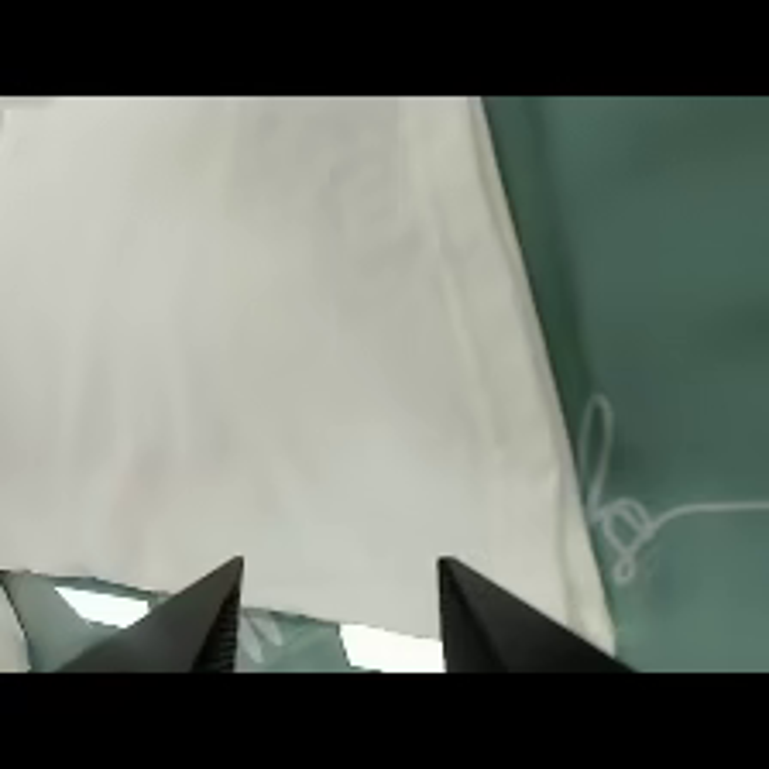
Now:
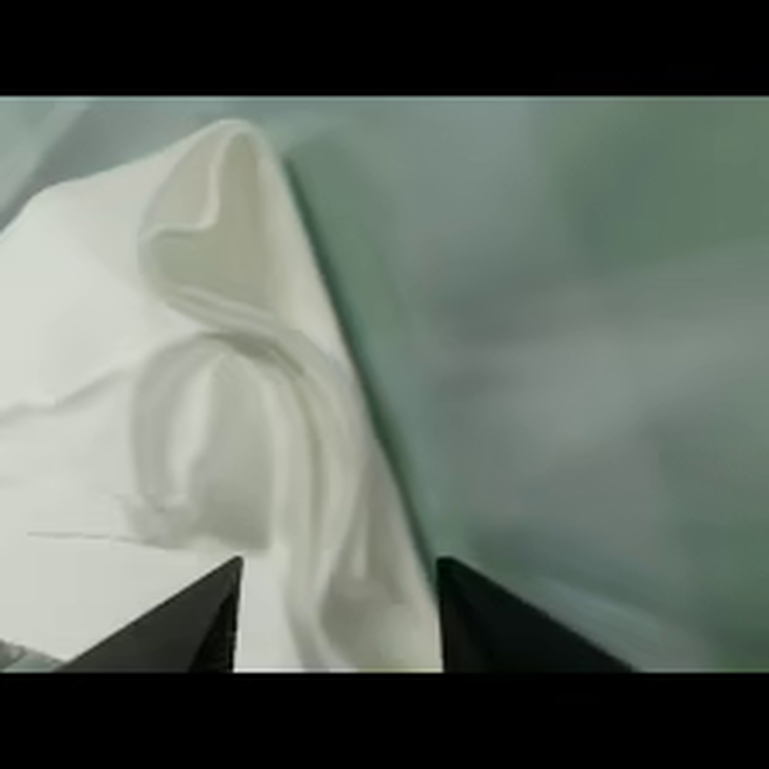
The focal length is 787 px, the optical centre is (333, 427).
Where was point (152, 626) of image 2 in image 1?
on the gripper
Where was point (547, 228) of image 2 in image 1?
out of view
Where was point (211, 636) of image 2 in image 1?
on the gripper
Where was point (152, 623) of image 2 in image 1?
on the gripper
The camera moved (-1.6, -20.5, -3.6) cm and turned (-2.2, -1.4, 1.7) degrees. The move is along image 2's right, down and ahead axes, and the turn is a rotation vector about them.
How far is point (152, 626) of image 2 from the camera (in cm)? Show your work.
In image 1: it moves with the camera, so can't triangulate
Depth ~ 14.8 cm
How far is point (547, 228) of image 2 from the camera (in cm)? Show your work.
In image 1: out of view, so can't triangulate
Depth ~ 11.9 cm
